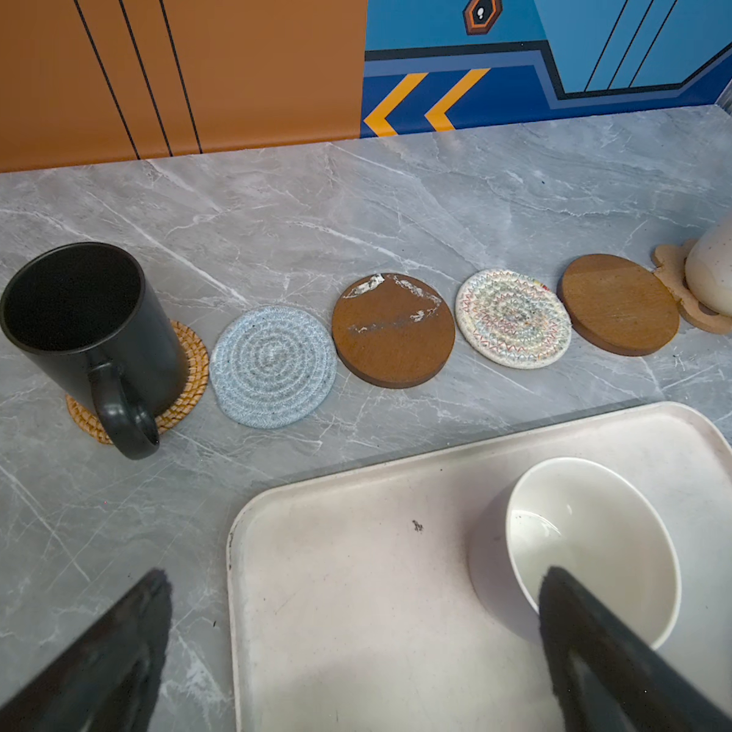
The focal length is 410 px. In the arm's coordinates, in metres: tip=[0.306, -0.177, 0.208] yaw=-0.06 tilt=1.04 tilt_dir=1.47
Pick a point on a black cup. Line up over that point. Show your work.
Black cup: pixel (80, 313)
Going straight down, the gripper lands at: (329, 627)
Offset right in the image ~ -0.186 m
Offset up in the image ~ 0.180 m
Image right, in the arm's axes = (cos(yaw), sin(yaw)) = (cos(-0.06), sin(-0.06)) = (0.998, -0.060)
Image up, in the arm's axes = (-sin(yaw), cos(yaw)) = (0.060, 0.998)
Move = offset right * image right + offset up * image up = -0.186 * (0.998, -0.060) + 0.180 * (0.060, 0.998) = (-0.175, 0.191) m
Target = tip + move = (0.306, -0.177) + (-0.175, 0.191) = (0.131, 0.014) m
Distance to move = sqrt((-0.175)**2 + 0.191**2) = 0.259 m
Already lined up (within 0.02 m)? 0.259 >= 0.02, so no
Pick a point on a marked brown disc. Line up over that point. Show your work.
Marked brown disc: pixel (393, 331)
Going straight down, the gripper lands at: (329, 627)
Offset right in the image ~ 0.049 m
Offset up in the image ~ 0.204 m
Image right, in the arm's axes = (cos(yaw), sin(yaw)) = (cos(-0.06), sin(-0.06)) = (0.998, -0.060)
Image up, in the arm's axes = (-sin(yaw), cos(yaw)) = (0.060, 0.998)
Move = offset right * image right + offset up * image up = 0.049 * (0.998, -0.060) + 0.204 * (0.060, 0.998) = (0.061, 0.201) m
Target = tip + move = (0.306, -0.177) + (0.061, 0.201) = (0.367, 0.024) m
Distance to move = sqrt(0.061**2 + 0.201**2) = 0.210 m
Already lined up (within 0.02 m)? 0.210 >= 0.02, so no
